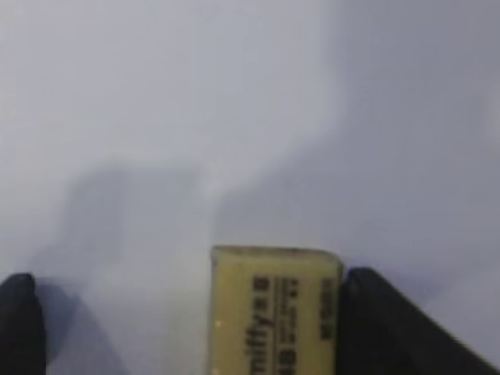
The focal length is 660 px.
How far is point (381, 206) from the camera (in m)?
0.125
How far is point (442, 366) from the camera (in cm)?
8.5
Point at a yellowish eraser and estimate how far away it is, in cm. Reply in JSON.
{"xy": [275, 295], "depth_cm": 11.3}
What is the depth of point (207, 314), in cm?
12.7
